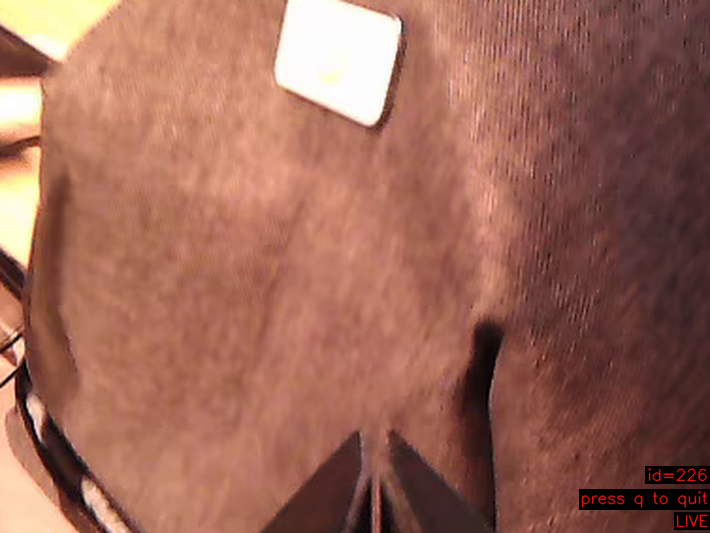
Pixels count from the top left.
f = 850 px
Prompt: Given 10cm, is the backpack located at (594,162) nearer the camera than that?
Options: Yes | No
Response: No

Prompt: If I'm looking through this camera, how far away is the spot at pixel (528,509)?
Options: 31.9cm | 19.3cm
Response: 19.3cm

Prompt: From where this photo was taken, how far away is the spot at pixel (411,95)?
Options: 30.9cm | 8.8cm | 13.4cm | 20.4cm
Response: 20.4cm

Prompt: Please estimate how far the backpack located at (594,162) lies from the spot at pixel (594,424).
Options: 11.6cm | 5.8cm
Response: 5.8cm

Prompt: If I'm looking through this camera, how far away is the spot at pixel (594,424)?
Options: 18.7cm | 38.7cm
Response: 18.7cm

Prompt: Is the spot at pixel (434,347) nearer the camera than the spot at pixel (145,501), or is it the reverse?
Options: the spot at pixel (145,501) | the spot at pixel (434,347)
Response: the spot at pixel (434,347)

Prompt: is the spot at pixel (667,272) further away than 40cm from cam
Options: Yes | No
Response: No

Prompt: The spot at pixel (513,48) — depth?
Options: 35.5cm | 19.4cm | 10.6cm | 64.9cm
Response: 19.4cm

